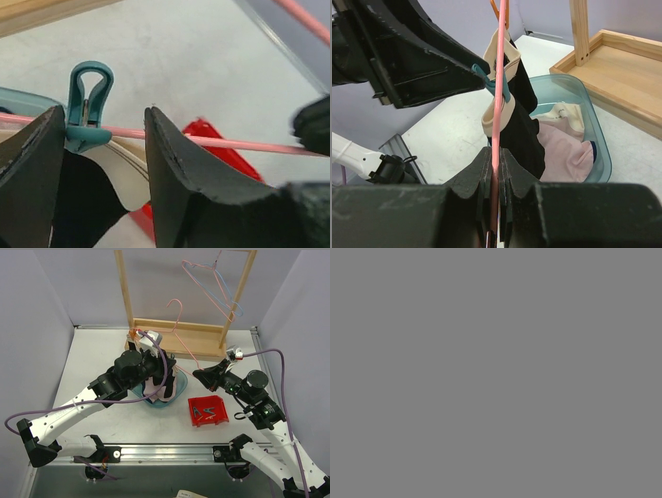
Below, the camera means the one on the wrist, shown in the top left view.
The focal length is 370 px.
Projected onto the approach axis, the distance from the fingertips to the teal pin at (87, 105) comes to 1.1cm.
